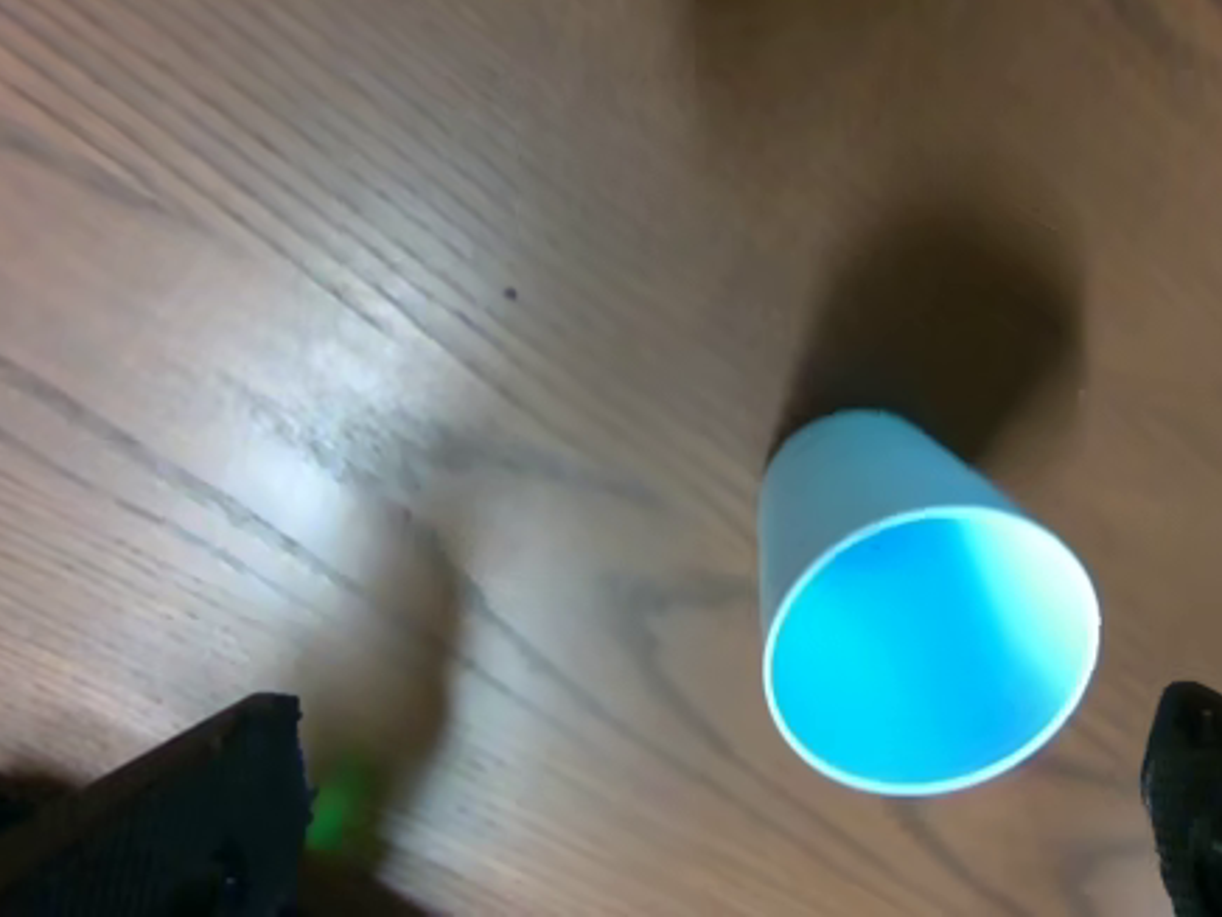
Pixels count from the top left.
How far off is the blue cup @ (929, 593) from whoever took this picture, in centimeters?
about 27 cm
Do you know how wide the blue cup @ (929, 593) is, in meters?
about 0.07 m
